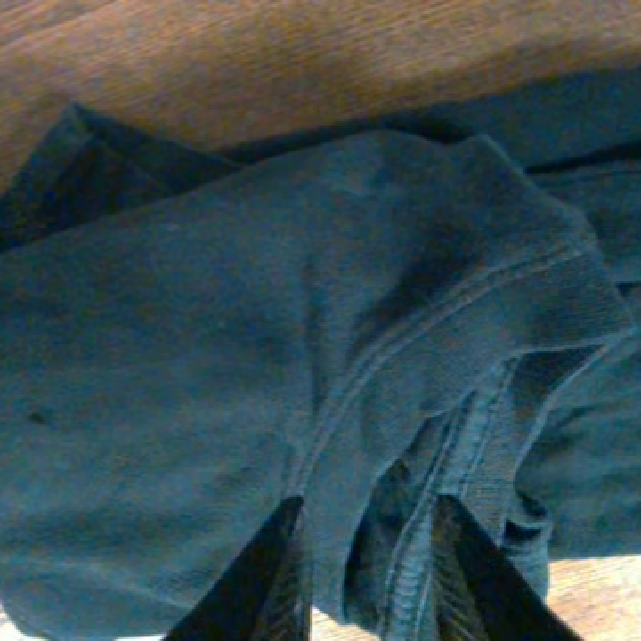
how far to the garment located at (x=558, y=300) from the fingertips 0.057 meters
